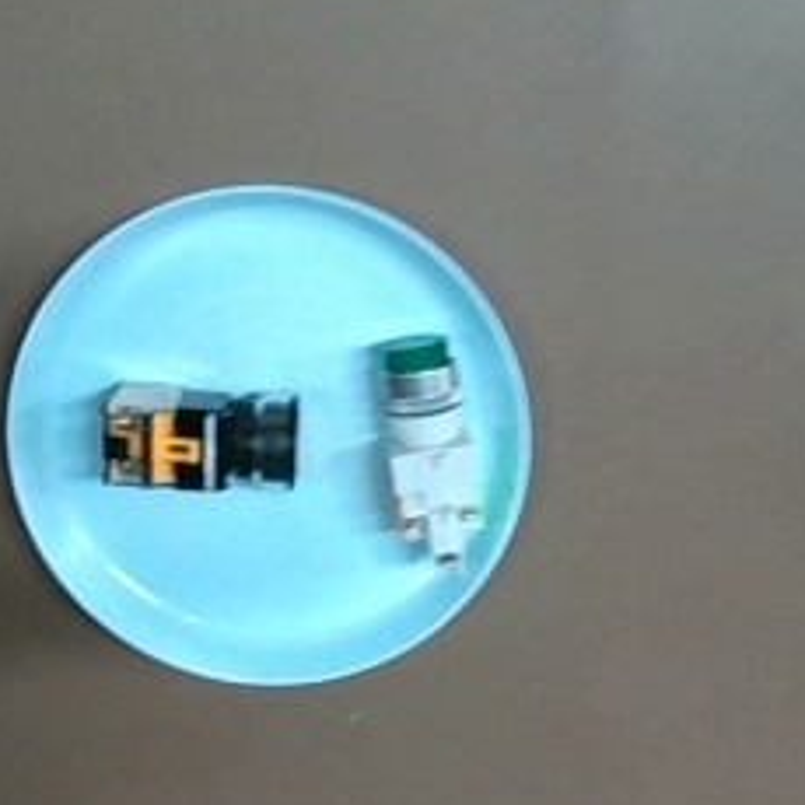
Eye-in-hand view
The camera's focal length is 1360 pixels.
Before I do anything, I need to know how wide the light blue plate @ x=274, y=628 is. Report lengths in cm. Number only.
18.8
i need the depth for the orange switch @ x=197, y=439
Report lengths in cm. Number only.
46.3
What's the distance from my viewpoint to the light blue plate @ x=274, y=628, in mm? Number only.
522
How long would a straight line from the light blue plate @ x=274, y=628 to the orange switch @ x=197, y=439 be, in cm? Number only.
9.2
